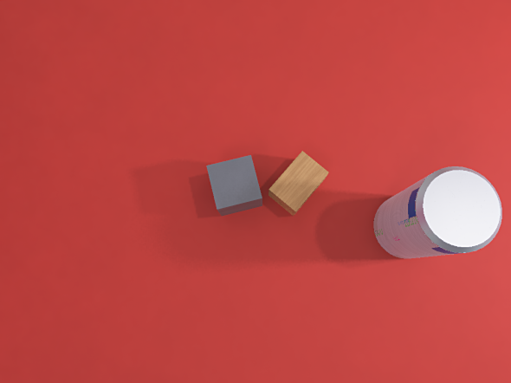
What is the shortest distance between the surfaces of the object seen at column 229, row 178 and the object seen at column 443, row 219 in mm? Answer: About 117 millimeters.
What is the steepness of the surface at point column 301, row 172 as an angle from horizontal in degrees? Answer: About 0°.
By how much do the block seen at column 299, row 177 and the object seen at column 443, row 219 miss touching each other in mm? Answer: About 64 millimeters.
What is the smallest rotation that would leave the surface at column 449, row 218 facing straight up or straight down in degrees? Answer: About 0°.
